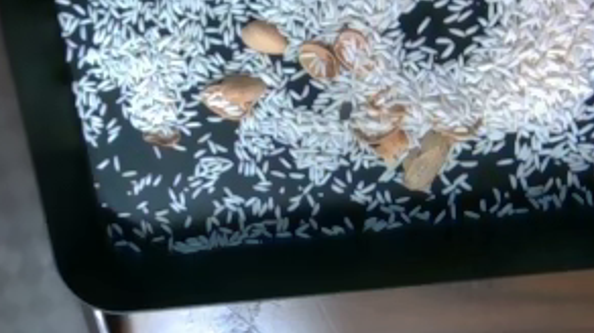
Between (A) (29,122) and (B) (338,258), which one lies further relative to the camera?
(B) (338,258)

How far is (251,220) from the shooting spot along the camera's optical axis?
0.964ft

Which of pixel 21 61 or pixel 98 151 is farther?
pixel 98 151

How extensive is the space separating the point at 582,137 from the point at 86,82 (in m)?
0.20

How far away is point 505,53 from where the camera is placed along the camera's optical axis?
0.28 m

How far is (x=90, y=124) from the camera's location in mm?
282

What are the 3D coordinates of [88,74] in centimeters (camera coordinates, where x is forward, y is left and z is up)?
(27.7, 9.0, 4.0)

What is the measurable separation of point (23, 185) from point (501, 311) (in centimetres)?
22.2

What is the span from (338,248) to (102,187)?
108mm

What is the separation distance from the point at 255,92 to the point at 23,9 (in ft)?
0.34

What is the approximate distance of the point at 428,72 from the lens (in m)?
0.28

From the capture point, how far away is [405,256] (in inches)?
11.32

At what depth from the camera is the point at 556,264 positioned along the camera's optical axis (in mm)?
275

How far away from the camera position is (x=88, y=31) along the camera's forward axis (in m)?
0.27

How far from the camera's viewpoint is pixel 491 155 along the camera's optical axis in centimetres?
28.9

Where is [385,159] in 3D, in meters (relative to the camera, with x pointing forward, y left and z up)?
(0.288, -0.035, 0.003)

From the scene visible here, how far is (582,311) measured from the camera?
0.31m

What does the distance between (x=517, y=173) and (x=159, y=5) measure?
0.534 feet

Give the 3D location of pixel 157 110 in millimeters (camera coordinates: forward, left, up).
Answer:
(281, 60, 24)

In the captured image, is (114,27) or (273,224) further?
(273,224)
